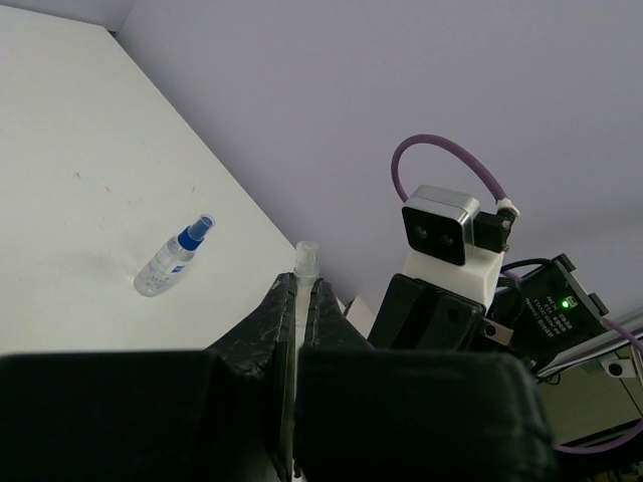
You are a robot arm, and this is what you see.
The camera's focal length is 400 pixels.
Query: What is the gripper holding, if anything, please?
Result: A slim item with a translucent top
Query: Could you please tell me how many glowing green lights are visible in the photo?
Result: One
Query: distance camera the surface at (153, 403)
Tell me briefly.
Result: 0.032 meters, roughly.
Query: From this vantage point, how far off is the small blue-capped bottle at pixel (173, 264)? Tell me briefly.
Result: Close to 0.422 meters.
Query: Depth check: is the surface at (357, 313) in front of the surface at (318, 318) from the camera's point of view? (Y/N)
Result: N
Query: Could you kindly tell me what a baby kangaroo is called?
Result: A joey
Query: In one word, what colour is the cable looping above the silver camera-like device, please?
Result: Purple
